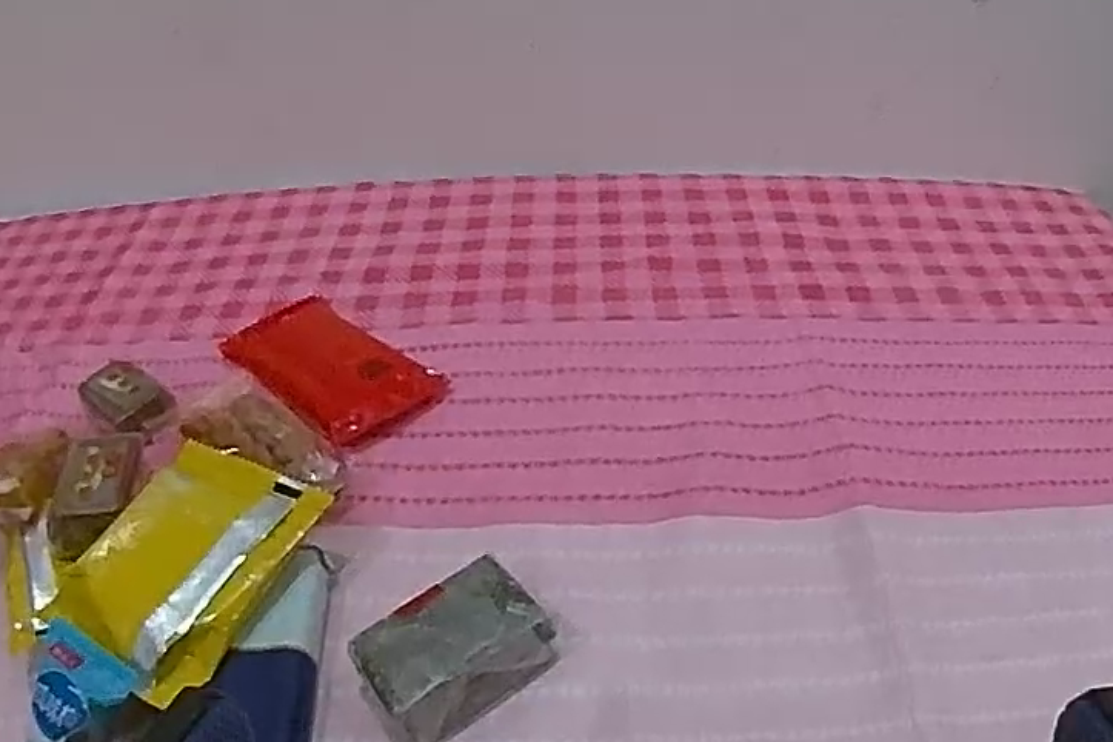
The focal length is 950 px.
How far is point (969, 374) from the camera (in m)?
0.437
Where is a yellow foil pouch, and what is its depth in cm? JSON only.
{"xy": [194, 567], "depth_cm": 29.4}
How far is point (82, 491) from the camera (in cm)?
31.2
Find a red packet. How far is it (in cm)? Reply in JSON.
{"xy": [333, 370], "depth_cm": 41.2}
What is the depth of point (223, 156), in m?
0.555
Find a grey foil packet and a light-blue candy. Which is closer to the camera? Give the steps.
Grey foil packet: at (456, 653), depth ≈ 28.5 cm
Light-blue candy: at (63, 705), depth ≈ 25.4 cm
Comparison: 25.4 < 28.5
Closer to the camera: light-blue candy
